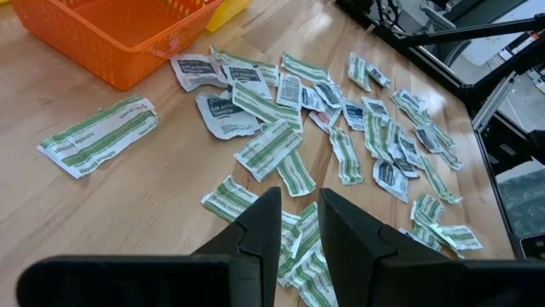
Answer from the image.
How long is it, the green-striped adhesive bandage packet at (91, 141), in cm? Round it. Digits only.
8
